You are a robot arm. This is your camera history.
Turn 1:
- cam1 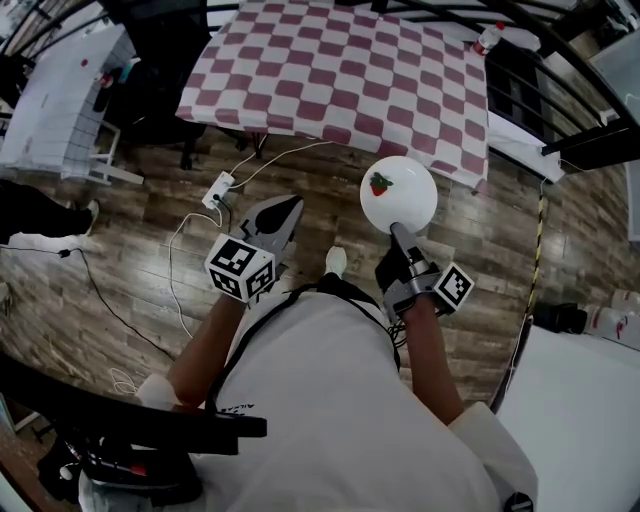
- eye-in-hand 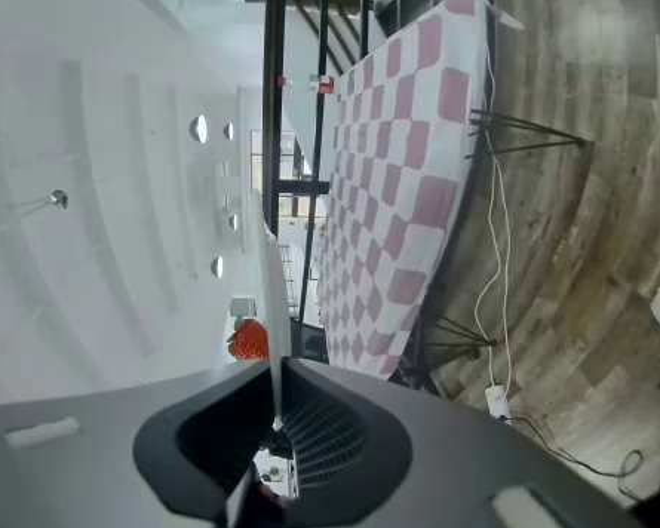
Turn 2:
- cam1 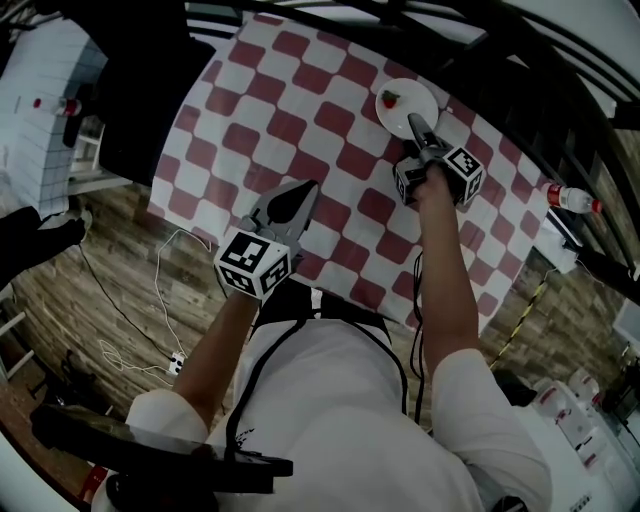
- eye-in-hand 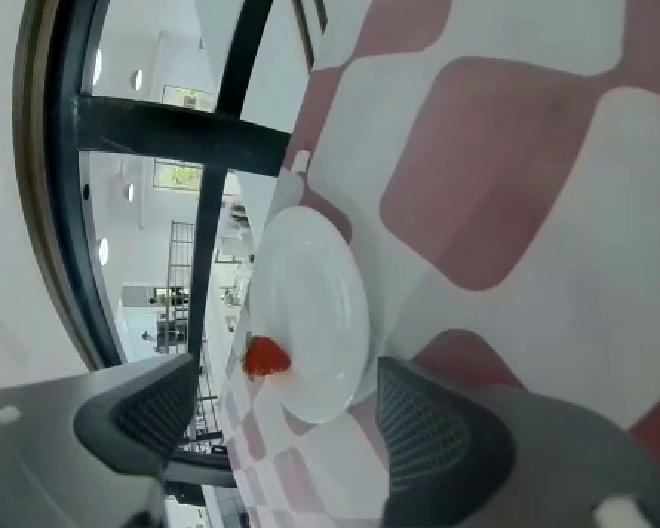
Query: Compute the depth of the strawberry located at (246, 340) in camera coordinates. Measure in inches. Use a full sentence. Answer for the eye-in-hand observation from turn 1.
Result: Seen from the camera, the strawberry located at (246, 340) lies at a depth of 6.3 inches.
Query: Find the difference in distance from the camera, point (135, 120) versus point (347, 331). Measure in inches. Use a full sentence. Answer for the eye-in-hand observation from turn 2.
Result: The front-to-back separation from point (347, 331) back to point (135, 120) is 1.2 inches.
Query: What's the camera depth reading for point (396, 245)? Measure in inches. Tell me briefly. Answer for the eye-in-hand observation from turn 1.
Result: The depth at point (396, 245) is 19.3 inches.
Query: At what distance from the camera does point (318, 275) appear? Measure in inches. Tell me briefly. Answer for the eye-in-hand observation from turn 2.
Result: Point (318, 275) lies at roughly 6.2 inches from the camera.
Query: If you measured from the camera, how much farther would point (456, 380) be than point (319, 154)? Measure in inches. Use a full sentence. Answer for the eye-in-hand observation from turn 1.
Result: The depth gap between point (319, 154) and the farther point (456, 380) is 9.4 inches.
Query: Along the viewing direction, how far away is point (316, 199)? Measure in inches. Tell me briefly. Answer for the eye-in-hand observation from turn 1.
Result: The range from the camera to point (316, 199) is 43.9 inches.
